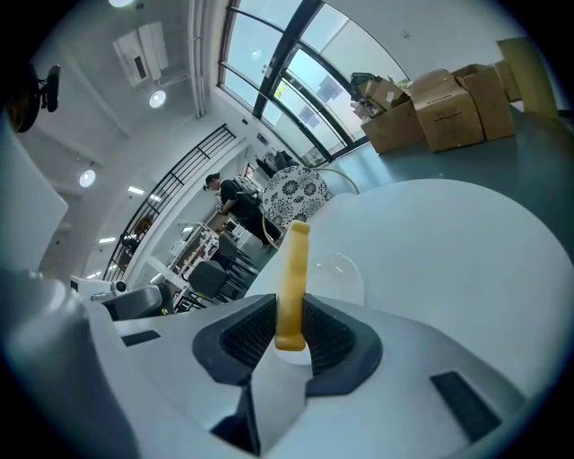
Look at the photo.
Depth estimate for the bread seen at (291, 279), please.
about 0.3ft

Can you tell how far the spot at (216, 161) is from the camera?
about 12.8ft

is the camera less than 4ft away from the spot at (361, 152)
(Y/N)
N

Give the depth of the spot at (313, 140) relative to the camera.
about 10.3ft

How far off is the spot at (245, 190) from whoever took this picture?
about 6.7ft

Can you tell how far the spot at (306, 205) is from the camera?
about 2.7ft

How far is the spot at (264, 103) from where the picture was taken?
about 9.6ft

